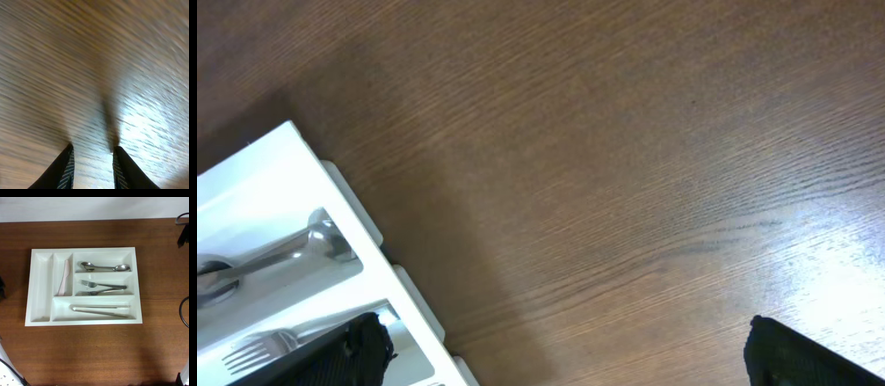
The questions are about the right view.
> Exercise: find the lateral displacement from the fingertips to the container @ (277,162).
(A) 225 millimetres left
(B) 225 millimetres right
A
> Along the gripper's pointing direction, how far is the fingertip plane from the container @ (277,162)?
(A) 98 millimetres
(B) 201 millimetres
B
